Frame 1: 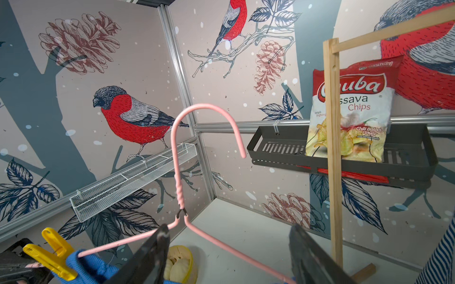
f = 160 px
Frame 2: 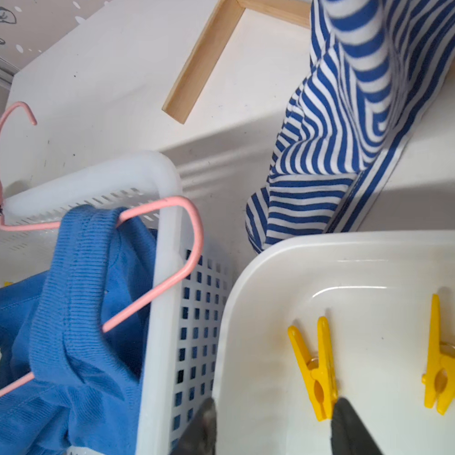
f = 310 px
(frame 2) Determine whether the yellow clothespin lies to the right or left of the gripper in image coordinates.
right

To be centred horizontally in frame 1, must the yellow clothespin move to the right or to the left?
right

